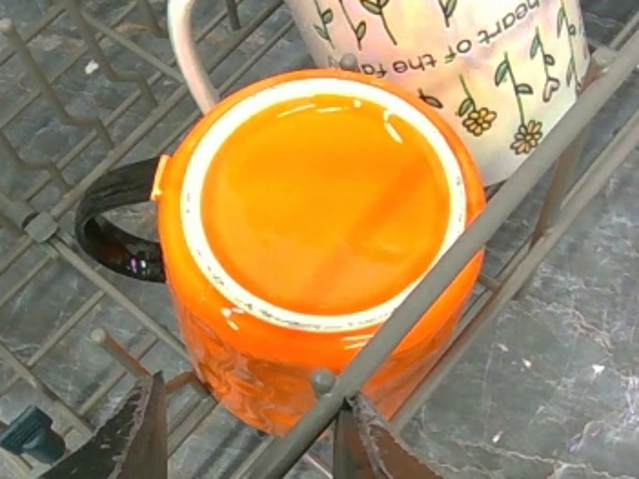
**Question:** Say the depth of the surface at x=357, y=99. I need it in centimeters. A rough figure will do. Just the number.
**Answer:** 21

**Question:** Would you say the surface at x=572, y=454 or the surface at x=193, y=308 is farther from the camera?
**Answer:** surface at x=572, y=454

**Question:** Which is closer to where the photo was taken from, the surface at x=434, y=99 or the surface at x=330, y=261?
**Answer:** surface at x=330, y=261

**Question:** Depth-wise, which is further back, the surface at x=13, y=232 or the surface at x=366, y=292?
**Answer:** surface at x=13, y=232

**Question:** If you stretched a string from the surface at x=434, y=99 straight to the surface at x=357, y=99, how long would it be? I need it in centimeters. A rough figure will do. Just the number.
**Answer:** 5

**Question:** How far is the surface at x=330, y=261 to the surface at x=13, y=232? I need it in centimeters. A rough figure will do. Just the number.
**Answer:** 22

